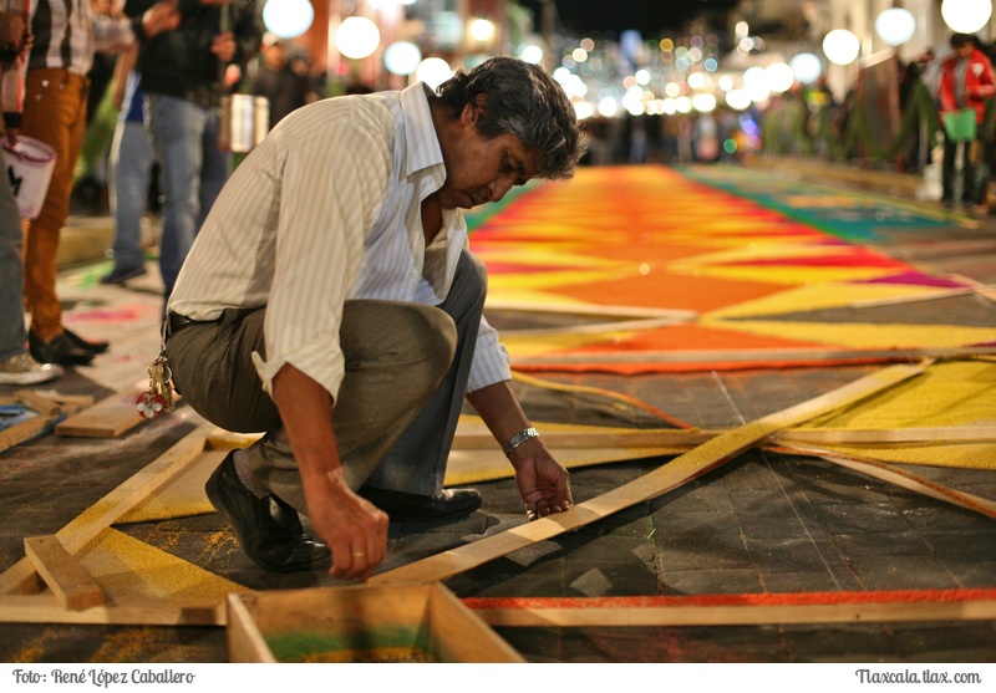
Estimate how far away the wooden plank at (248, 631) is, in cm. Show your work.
Endpoints: (230, 594), (268, 663)
True span ≈ 12.9 cm
Span in the image = √((268 − 230)² + (663 − 594)²) = 79 px
Focal length ≈ 1210 px
Distance from the camera = focal length × true span / span in the image = 1210 × 12.9 / 79 = 197.6 cm
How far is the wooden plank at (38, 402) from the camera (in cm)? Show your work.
Endpoints: (18, 391), (59, 416)
True span ≈ 17.0 cm
Span in the image = √((59 − 18)² + (416 − 391)²) = 48 px
Distance from the camera = focal length × true span / span in the image = 1210 × 17.0 / 48 = 428.5 cm
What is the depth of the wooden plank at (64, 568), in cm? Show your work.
Endpoints: (31, 537), (93, 607)
True span ≈ 19.6 cm
Span in the image = √((93 − 31)² + (607 − 537)²) = 94 px
Distance from the camera = focal length × true span / span in the image = 1210 × 19.6 / 94 = 252.3 cm
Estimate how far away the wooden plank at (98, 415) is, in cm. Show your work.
Endpoints: (54, 433), (140, 393)
True span ≈ 32.1 cm
Span in the image = √((140 − 54)² + (433 − 393)²) = 95 px
Distance from the camera = focal length × true span / span in the image = 1210 × 32.1 / 95 = 408.9 cm
